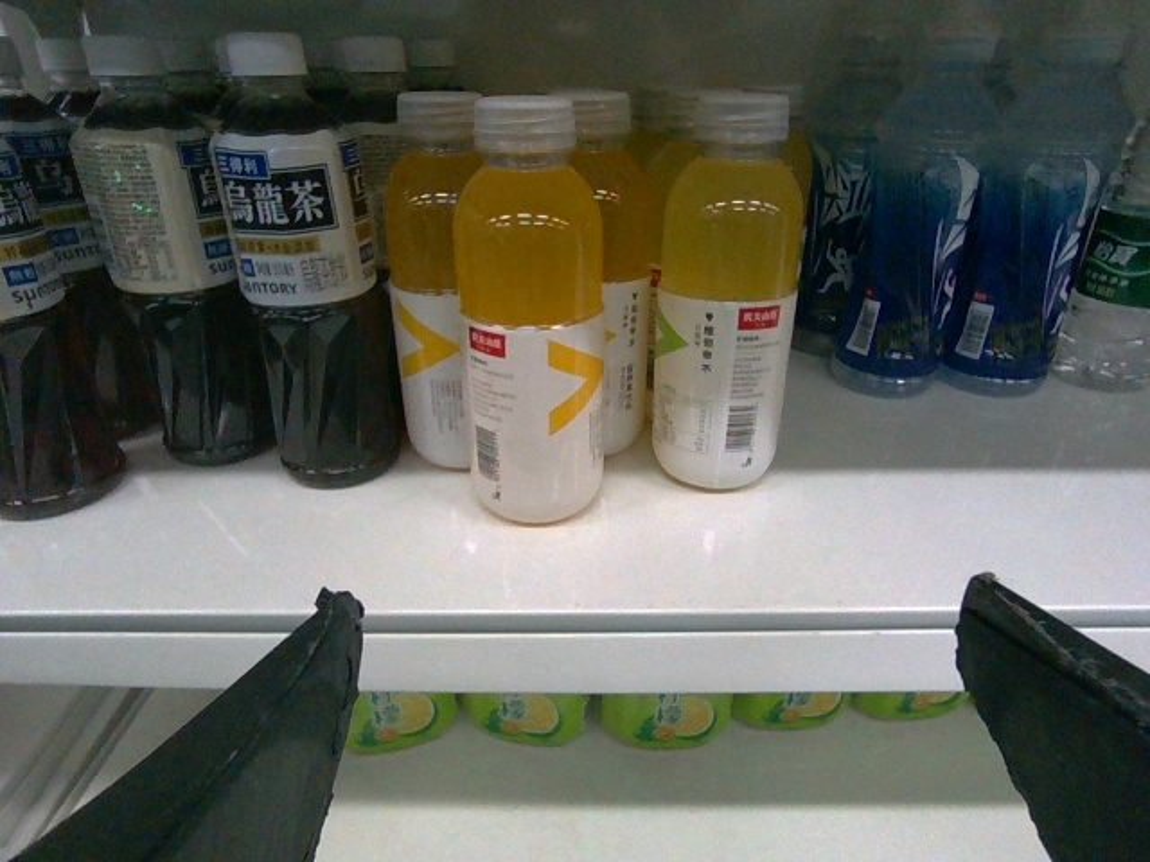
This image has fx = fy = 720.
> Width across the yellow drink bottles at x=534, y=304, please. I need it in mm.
~60 mm
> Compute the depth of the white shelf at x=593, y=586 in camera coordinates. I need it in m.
~0.311 m
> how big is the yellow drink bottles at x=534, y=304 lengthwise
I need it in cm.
~18.2 cm
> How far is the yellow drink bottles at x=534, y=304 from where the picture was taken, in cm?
~29.0 cm
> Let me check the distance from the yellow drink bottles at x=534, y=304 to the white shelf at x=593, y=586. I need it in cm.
~12.2 cm
